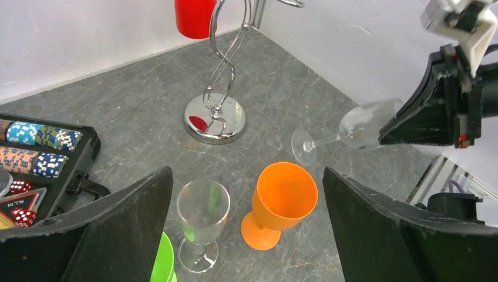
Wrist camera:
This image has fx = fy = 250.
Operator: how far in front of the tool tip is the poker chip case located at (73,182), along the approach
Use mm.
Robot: 126 millimetres in the pointing direction.
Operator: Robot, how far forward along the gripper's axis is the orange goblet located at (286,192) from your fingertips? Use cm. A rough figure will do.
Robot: Roughly 11 centimetres.
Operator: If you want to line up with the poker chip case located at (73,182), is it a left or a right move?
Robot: I'd say left.
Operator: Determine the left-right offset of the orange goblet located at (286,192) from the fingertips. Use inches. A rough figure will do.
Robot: Close to 2 inches to the right.
